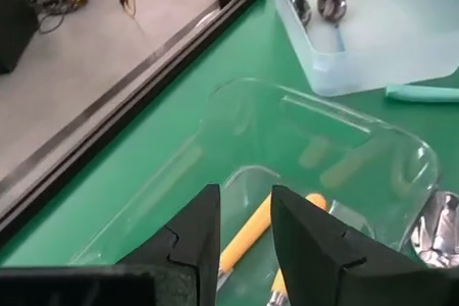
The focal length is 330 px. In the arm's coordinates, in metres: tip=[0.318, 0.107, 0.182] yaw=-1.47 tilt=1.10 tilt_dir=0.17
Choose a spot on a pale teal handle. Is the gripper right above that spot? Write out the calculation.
Pale teal handle: at (415, 93)
Spot straight below the gripper: below the picture
Error right in the picture ~ 0.186 m
Error up in the picture ~ 0.222 m
Picture right, in the arm's axes = (cos(yaw), sin(yaw)) = (cos(-1.47), sin(-1.47)) = (0.101, -0.995)
Picture up, in the arm's axes = (-sin(yaw), cos(yaw)) = (0.995, 0.101)
Move = error right * picture right + error up * picture up = 0.186 * (0.101, -0.995) + 0.222 * (0.995, 0.101) = (0.240, -0.163) m
Goal = tip + move = (0.318, 0.107) + (0.240, -0.163) = (0.558, -0.056) m
Length of the move = sqrt(0.240**2 + (-0.163)**2) = 0.290 m
Lined up (within 0.02 m)? 0.290 >= 0.02, so no
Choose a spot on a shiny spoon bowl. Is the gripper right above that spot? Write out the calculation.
Shiny spoon bowl: at (443, 235)
Spot straight below the gripper: below the picture
Error right in the picture ~ 0.146 m
Error up in the picture ~ 0.060 m
Picture right, in the arm's axes = (cos(yaw), sin(yaw)) = (cos(-1.47), sin(-1.47)) = (0.101, -0.995)
Picture up, in the arm's axes = (-sin(yaw), cos(yaw)) = (0.995, 0.101)
Move = error right * picture right + error up * picture up = 0.146 * (0.101, -0.995) + 0.060 * (0.995, 0.101) = (0.074, -0.139) m
Goal = tip + move = (0.318, 0.107) + (0.074, -0.139) = (0.392, -0.032) m
Length of the move = sqrt(0.074**2 + (-0.139)**2) = 0.157 m
Lined up (within 0.02 m)? 0.157 >= 0.02, so no
